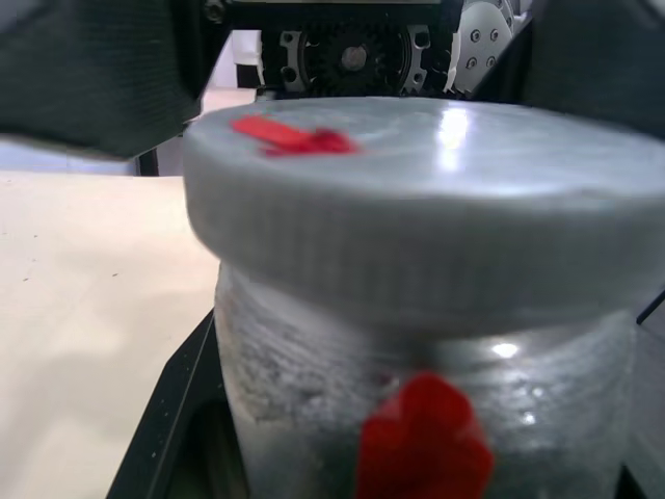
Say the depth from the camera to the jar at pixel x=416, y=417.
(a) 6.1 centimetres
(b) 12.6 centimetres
(a) 6.1 centimetres

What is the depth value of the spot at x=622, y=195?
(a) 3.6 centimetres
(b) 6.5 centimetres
(b) 6.5 centimetres

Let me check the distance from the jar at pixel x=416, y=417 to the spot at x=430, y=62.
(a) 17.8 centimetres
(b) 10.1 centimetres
(b) 10.1 centimetres

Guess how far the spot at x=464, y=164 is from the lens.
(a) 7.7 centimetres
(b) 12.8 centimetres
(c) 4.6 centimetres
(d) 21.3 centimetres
(a) 7.7 centimetres

